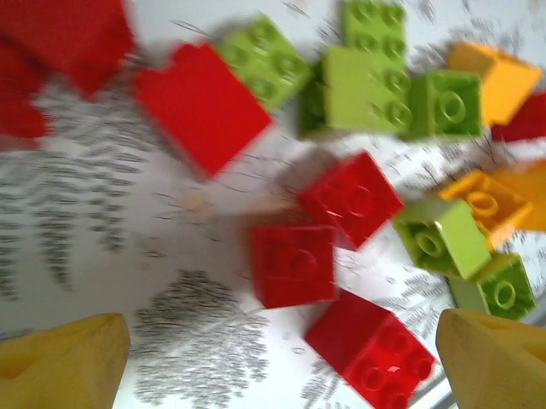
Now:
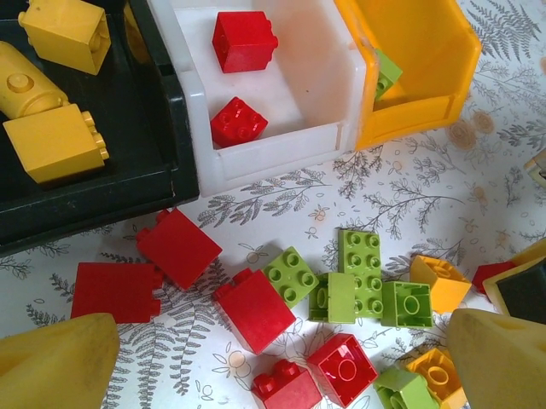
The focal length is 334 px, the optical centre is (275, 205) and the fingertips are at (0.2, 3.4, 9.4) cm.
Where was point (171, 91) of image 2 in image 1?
out of view
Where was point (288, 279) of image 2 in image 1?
[259, 64]
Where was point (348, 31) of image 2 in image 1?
out of view
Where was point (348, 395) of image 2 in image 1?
[361, 235]
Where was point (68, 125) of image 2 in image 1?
out of view
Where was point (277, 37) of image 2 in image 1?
out of view
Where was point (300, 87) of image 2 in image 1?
out of view
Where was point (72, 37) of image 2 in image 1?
out of view
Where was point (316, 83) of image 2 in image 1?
out of view
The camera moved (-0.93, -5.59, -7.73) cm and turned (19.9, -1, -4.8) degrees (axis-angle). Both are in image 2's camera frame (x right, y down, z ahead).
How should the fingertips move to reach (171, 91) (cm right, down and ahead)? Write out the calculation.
Same point in image 1: out of view, so can't triangulate
Depth ≈ 16.8 cm
Right of the camera = (x - centre x) · depth / focal length = (171 - 275) · 16.8 / 334 = -5.2 cm
Down from the camera = (y - centre y) · depth / focal length = (91 - 205) · 16.8 / 334 = -5.7 cm
Offset = (right, down, depth) - fingertips = (-5.2, -5.7, 16.8) - (0.2, 3.4, 9.4) = (-5.4, -9.1, 7.4) cm
Between the fingers? no
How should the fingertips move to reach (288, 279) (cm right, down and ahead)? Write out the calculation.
Same point in image 1: (259, 64)
Lens distortion: small
With the camera's turn undone = (259, 64) rotated by (-19.9, 1, 4.8) degrees = (272, 187)
Parallax in y = 187 - 279 = -92 px
Pixels from centre = 187 - 205 = -18 px
Depth = (focal length · move down - pixels from centre · move ahead) / parallax = (334 · (-5.59) - (-18) · (-7.73)) / (-92) = (-1867.06 - 139.14) / (-92) = -2006.2 / (-92) = 21.8 cm
Right of the camera = (x - centre x) · depth / focal length = (288 - 275) · 21.8 / 334 = 0.8 cm
Down from the camera = (y - centre y) · depth / focal length = (279 - 205) · 21.8 / 334 = 4.8 cm
Offset = (right, down, depth) - fingertips = (0.8, 4.8, 21.8) - (0.2, 3.4, 9.4) = (0.6, 1.4, 12.4) cm
Between the fingers? no
